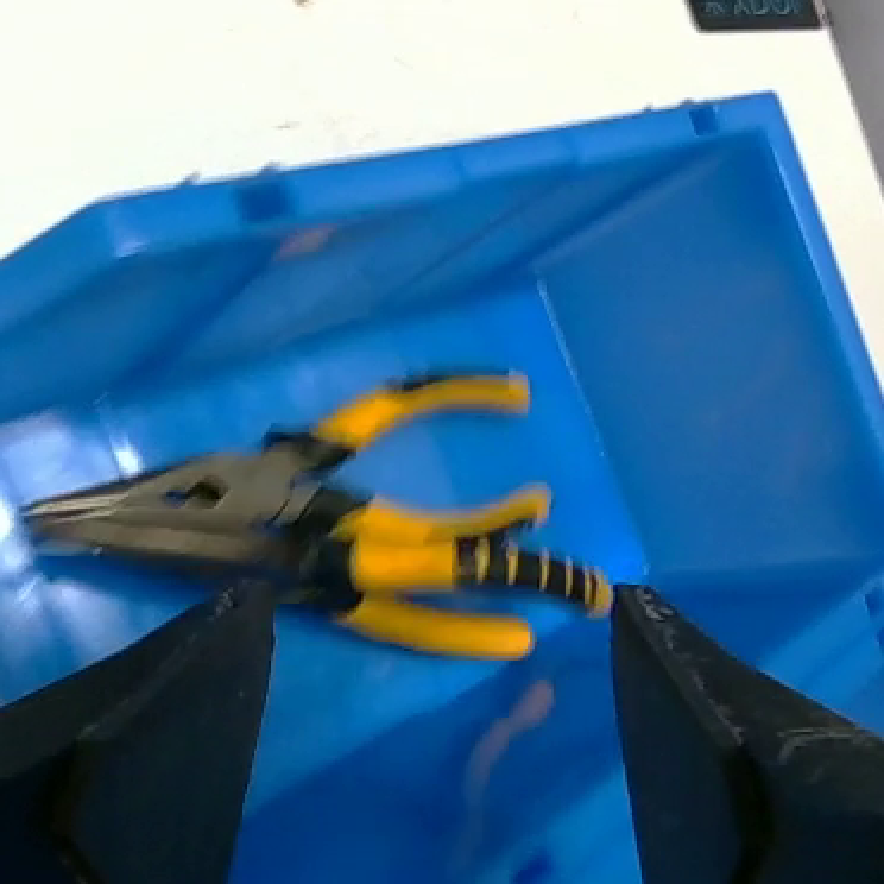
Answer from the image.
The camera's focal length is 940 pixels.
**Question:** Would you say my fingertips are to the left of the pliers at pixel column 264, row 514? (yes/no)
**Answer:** no

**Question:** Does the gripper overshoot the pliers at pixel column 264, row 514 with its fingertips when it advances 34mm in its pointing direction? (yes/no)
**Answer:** no

